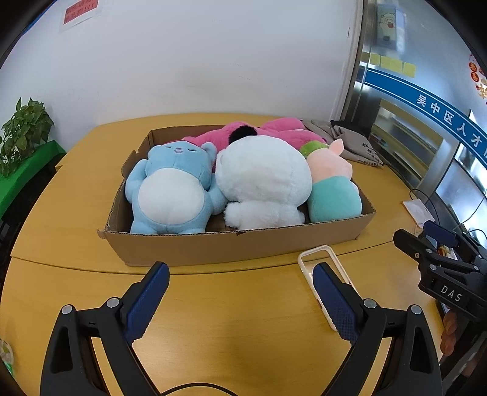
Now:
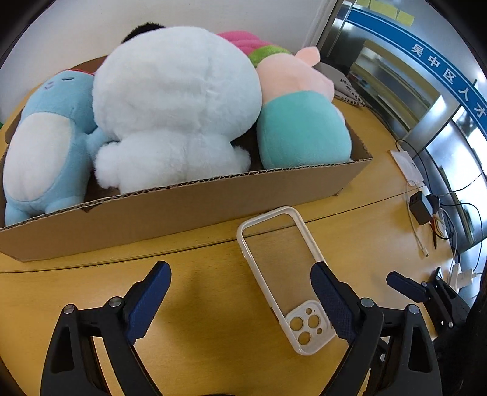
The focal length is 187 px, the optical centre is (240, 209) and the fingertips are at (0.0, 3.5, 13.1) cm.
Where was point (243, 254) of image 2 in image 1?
[302, 270]
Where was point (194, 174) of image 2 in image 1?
[282, 224]
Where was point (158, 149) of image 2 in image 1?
[267, 210]
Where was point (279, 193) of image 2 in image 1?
[320, 237]
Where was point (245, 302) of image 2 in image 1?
[303, 297]
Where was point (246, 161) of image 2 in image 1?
[303, 218]
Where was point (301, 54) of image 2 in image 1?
[332, 146]
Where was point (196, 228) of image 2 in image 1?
[274, 255]
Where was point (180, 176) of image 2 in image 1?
[275, 224]
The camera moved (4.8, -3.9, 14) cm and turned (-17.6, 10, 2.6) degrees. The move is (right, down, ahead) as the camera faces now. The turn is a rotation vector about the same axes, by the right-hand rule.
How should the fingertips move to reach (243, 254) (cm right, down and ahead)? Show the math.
In image 1: (302, 270)
Lens distortion: too large to triangulate
Depth ≈ 17.3 cm
Right of the camera = (x - centre x) × depth / focal length = (243 - 240) × 17.3 / 187 = 0.3 cm
Down from the camera = (y - centre y) × depth / focal length = (254 - 209) × 17.3 / 187 = 4.2 cm
Offset = (right, down, depth) - fingertips = (0.3, 4.2, 17.3) - (0.0, 3.5, 13.1) = (0.3, 0.7, 4.2) cm
Between the fingers? no
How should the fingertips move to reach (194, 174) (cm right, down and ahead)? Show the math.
In image 1: (282, 224)
Lens distortion: too large to triangulate
Depth ≈ 13.4 cm
Right of the camera = (x - centre x) × depth / focal length = (194 - 240) × 13.4 / 187 = -3.3 cm
Down from the camera = (y - centre y) × depth / focal length = (174 - 209) × 13.4 / 187 = -2.5 cm
Offset = (right, down, depth) - fingertips = (-3.3, -2.5, 13.4) - (0.0, 3.5, 13.1) = (-3.3, -6.0, 0.3) cm
Between the fingers? no
